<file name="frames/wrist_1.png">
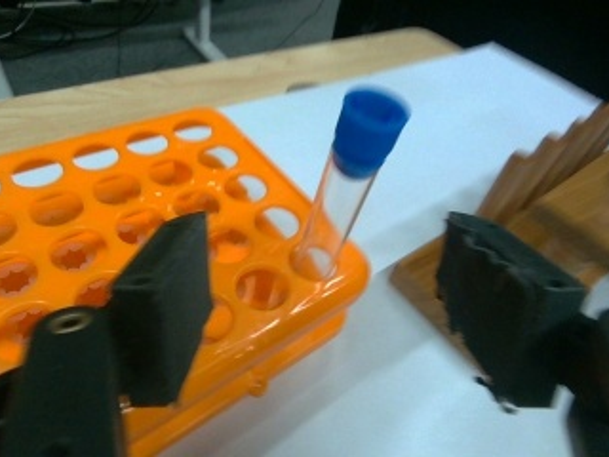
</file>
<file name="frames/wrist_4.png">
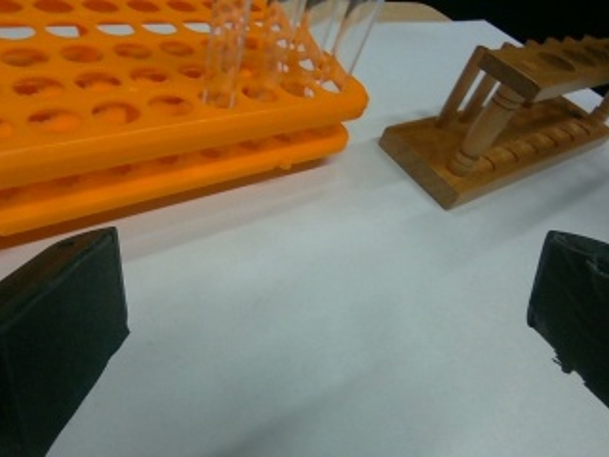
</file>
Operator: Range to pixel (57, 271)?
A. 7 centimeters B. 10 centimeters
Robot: A
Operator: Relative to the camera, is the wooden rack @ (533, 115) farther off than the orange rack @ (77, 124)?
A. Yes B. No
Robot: A
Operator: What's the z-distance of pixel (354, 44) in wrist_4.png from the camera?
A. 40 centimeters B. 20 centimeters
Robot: B
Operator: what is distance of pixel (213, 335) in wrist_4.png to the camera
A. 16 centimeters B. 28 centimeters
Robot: A
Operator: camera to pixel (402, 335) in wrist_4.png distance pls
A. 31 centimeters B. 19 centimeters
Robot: B
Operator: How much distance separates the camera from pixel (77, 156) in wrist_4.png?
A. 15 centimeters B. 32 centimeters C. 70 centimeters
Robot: A
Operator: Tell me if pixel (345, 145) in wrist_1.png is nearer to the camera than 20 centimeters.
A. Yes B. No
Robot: A
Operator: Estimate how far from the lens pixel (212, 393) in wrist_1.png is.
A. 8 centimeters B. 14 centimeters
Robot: B
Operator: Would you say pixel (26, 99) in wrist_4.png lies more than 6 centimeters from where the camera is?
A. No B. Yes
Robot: B
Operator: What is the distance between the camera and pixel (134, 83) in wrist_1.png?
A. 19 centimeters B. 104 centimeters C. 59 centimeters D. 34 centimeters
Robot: D
